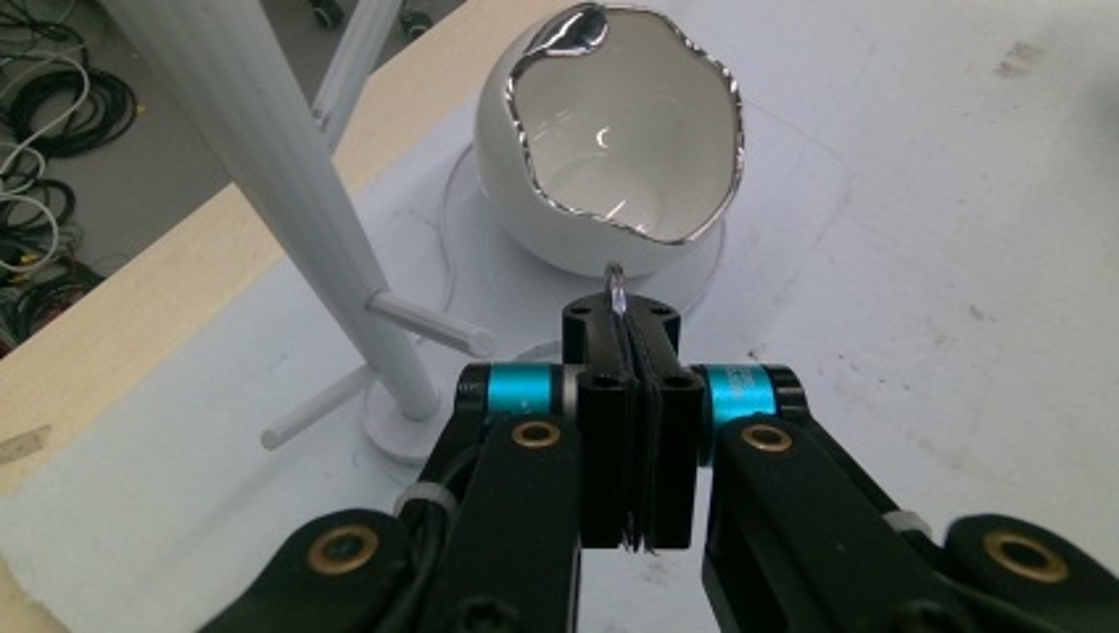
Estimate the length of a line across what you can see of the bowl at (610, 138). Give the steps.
Real size ≈ 13.6 cm
Opposite edges: (520, 243), (691, 43)
Size in the image = √((691 − 520)² + (243 − 43)²) = 263 px
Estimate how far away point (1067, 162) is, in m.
0.401
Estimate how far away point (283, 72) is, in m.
0.101
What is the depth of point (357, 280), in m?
0.156
